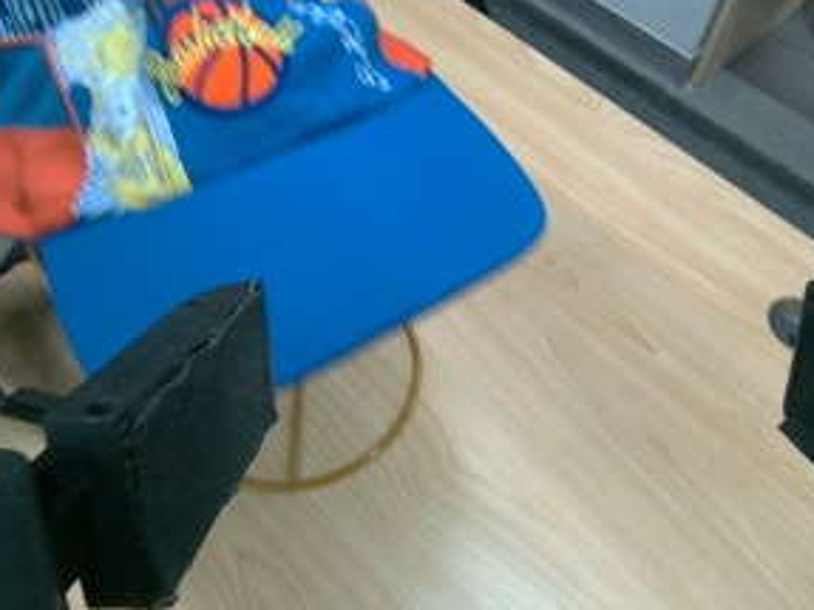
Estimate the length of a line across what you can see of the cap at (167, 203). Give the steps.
Actual size ≈ 13.6 cm
Opposite edges: (58, 308), (369, 9)
Size in pixels = √((369 - 58)² + (308 - 9)²) = 431 px
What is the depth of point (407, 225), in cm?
17.8
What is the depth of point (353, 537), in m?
0.344
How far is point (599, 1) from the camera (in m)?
1.638
